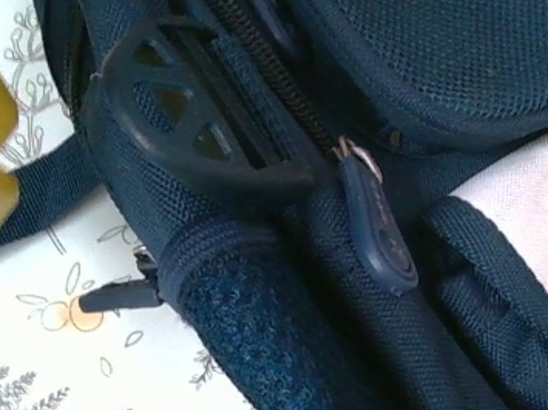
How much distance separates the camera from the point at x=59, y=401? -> About 19.3 centimetres.
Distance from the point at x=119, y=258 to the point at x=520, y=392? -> About 14.2 centimetres.
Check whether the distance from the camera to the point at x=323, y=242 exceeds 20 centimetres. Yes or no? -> No.
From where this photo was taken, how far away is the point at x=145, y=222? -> About 9.4 centimetres.
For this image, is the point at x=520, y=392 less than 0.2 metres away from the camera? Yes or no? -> Yes.
